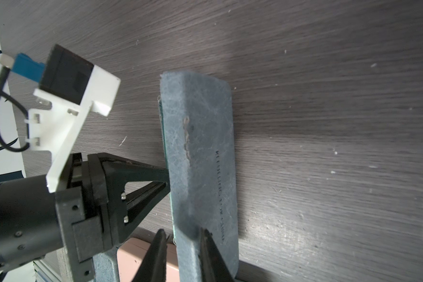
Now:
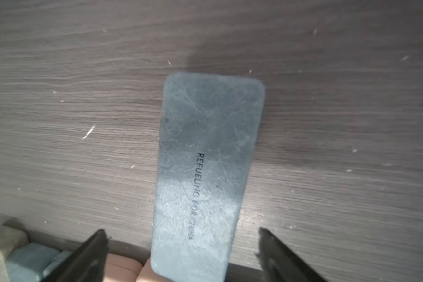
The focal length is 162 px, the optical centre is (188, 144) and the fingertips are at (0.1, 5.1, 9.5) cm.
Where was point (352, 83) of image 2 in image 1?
[324, 92]
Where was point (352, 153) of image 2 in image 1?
[334, 155]
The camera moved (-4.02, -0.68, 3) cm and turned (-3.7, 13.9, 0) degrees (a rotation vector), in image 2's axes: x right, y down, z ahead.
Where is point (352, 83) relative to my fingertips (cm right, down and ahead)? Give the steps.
Same point in image 1: (324, 92)
Lens distortion: small
With the camera's turn undone = (324, 92) rotated by (3.7, -13.9, 0) degrees = (269, 89)
Disparity in x = 269 − 352 = -83 px
Pixels from centre = 269 − 188 = 81 px
Depth = (focal length × move right − pixels from centre × move ahead) ÷ disparity = (162 × (-4.02) − 81 × 3) ÷ (-83) = (-651.24 − 243) ÷ (-83) = -894.24 ÷ (-83) = 10.8 cm
Right of the camera ≈ 11.1 cm
Down from the camera ≈ -3.8 cm
Offset = (right, down, depth) − fingertips = (11.1, -3.8, 10.8) − (0.1, 5.1, 9.5) = (11.0, -8.9, 1.3) cm
Would the fingertips close on that exact spot? no
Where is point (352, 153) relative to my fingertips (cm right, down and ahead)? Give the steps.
Same point in image 1: (334, 155)
Lens distortion: small
With the camera's turn undone = (334, 155) rotated by (3.7, -13.9, 0) degrees = (274, 144)
Disparity in x = 274 − 352 = -78 px
Pixels from centre = 274 − 188 = 86 px
Depth = (focal length × move right − pixels from centre × move ahead) ÷ disparity = (162 × (-4.02) − 86 × 3) ÷ (-78) = (-651.24 − 258) ÷ (-78) = -909.24 ÷ (-78) = 11.7 cm
Right of the camera = (x − centre x) × depth ÷ focal length = (352 − 188) × 11.7 ÷ 162 = 11.8 cm
Down from the camera = (y − centre y) × depth ÷ focal length = (153 − 144) × 11.7 ÷ 162 = 0.7 cm
Offset = (right, down, depth) − fingertips = (11.8, 0.7, 11.7) − (0.1, 5.1, 9.5) = (11.7, -4.4, 2.2) cm
Would the fingertips close on that exact spot? no
